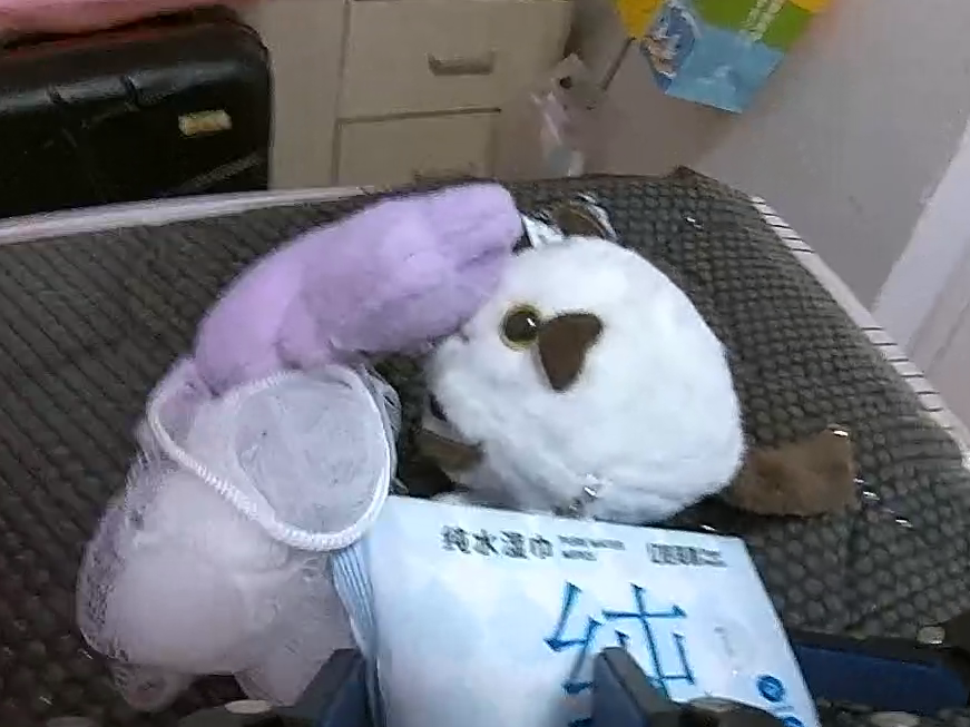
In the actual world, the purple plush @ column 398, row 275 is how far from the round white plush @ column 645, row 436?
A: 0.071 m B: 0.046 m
A
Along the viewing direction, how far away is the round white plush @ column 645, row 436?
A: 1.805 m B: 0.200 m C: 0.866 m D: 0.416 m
B
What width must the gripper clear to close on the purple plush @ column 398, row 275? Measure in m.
0.033 m.
